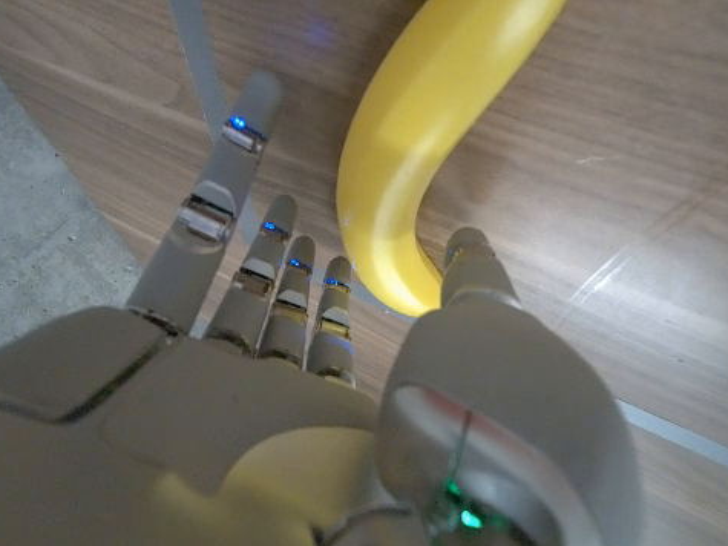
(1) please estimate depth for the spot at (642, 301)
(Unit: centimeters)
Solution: 15.2 cm
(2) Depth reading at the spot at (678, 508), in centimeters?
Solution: 26.5 cm
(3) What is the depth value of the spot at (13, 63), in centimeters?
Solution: 23.2 cm
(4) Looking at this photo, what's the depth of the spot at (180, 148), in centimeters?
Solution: 21.6 cm
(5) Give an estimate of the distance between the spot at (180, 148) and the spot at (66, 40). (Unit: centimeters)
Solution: 7.8 cm
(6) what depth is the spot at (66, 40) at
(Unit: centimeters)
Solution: 19.1 cm
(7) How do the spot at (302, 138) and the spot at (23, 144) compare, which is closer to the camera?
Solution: the spot at (302, 138)
